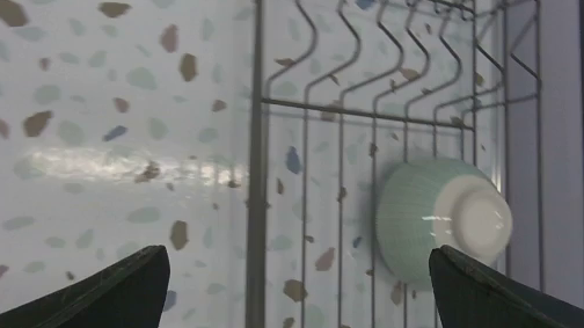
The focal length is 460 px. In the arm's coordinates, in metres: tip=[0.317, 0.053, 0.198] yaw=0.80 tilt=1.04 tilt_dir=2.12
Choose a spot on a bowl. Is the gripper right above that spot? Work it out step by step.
Bowl: at (437, 203)
Spot straight below the gripper: (196, 253)
Offset right in the image ≈ 0.158 m
Offset up in the image ≈ 0.036 m
Image right, in the arm's axes = (cos(yaw), sin(yaw)) = (cos(0.80), sin(0.80)) = (0.697, 0.717)
Image up, in the arm's axes = (-sin(yaw), cos(yaw)) = (-0.717, 0.697)
Move = offset right · image right + offset up · image up = 0.158 · (0.697, 0.717) + 0.036 · (-0.717, 0.697) = (0.084, 0.138) m
Goal = tip + move = (0.317, 0.053) + (0.084, 0.138) = (0.401, 0.191) m
Distance to move = √(0.084² + 0.138²) = 0.162 m
Lined up (within 0.02 m)? 0.162 ≥ 0.02, so no
